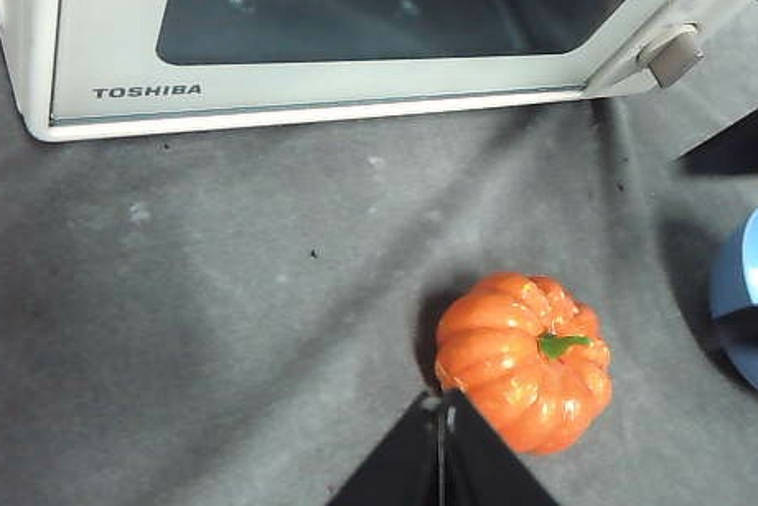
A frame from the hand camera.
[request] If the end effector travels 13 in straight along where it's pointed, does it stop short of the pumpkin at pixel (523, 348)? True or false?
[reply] false
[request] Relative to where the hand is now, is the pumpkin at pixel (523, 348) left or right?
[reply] right
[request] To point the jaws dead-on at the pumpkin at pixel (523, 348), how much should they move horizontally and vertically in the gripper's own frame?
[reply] 1.4 in to the right, then 3.6 in down
